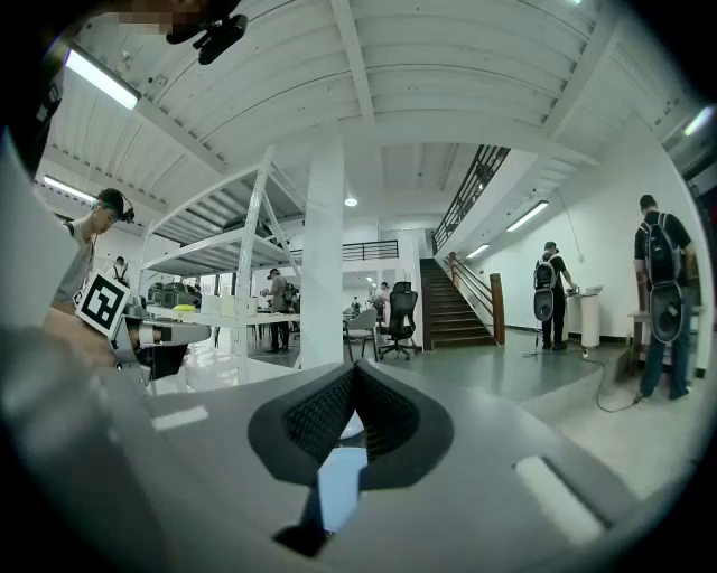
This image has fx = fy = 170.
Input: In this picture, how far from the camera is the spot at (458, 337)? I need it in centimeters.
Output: about 283.6 cm
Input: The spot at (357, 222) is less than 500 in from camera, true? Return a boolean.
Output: true
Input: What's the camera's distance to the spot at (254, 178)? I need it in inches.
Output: about 35.0 in
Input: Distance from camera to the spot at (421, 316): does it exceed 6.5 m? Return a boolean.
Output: false
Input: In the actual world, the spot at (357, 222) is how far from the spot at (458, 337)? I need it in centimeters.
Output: about 578.5 cm
